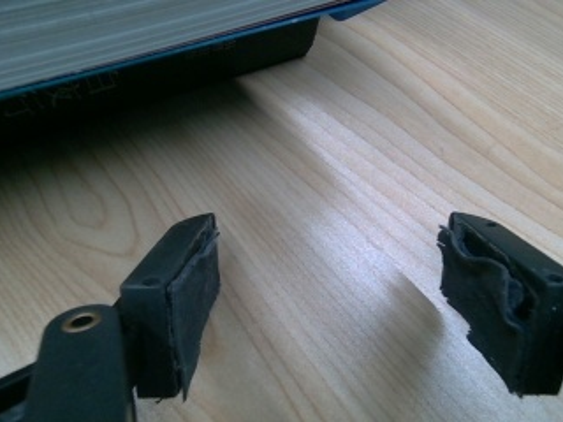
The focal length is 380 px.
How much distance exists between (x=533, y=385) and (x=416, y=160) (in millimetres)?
84

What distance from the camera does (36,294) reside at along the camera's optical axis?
0.342ft

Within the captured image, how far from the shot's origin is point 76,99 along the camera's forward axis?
0.121m

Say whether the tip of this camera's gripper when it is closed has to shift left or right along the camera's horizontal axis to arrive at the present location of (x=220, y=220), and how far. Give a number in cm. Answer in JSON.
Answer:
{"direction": "left", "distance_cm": 3.2}

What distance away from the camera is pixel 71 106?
0.122 m

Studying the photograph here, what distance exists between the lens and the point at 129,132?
5.25 inches

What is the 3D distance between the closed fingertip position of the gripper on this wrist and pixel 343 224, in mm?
10

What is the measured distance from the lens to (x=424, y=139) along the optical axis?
14.0 cm

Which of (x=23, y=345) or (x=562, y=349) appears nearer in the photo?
(x=562, y=349)

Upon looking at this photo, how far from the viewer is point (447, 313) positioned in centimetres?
10.7

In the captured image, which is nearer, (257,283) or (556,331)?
(556,331)

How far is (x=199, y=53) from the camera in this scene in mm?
130

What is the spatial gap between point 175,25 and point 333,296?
78mm

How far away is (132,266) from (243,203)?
0.037 metres

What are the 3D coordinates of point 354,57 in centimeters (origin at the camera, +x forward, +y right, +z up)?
(16.0, 3.1, 6.5)

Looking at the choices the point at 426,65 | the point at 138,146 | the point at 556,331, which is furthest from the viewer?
the point at 426,65

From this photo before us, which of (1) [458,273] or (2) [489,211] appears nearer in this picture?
(1) [458,273]

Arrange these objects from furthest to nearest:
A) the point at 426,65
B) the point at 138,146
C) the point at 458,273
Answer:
the point at 426,65 > the point at 138,146 > the point at 458,273

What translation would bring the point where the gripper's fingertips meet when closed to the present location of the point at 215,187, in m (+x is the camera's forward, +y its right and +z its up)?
(0.012, -0.035, 0.014)

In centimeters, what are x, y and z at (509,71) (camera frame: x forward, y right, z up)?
(16.2, 10.0, 6.1)

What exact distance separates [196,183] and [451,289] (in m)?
0.082

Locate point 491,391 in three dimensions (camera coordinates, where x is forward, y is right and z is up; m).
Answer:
(0.097, 0.055, -0.047)

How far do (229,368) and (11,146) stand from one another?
0.101 meters

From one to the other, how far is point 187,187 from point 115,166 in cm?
2.5

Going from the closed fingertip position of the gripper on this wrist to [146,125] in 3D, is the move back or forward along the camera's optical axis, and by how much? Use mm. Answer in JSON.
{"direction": "forward", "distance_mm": 23}

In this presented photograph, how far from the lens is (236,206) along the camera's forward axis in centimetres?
12.1

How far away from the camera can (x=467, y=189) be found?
0.425 ft
